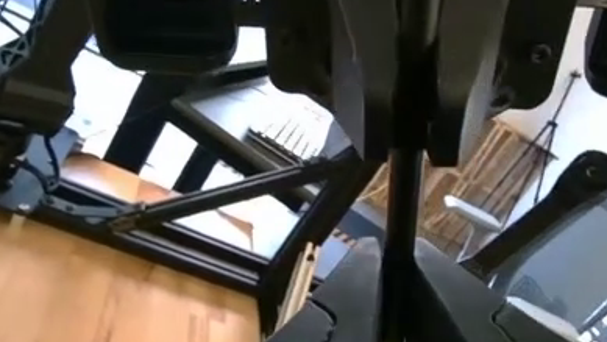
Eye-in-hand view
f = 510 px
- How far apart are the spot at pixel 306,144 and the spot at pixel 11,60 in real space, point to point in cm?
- ~63.4 cm.
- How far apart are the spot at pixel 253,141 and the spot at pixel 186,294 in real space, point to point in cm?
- ~38.0 cm.
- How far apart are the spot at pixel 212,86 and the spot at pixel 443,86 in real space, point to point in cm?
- ~101.0 cm.
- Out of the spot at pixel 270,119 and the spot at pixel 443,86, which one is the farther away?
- The spot at pixel 270,119.
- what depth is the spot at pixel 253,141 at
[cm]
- ~94.1 cm.
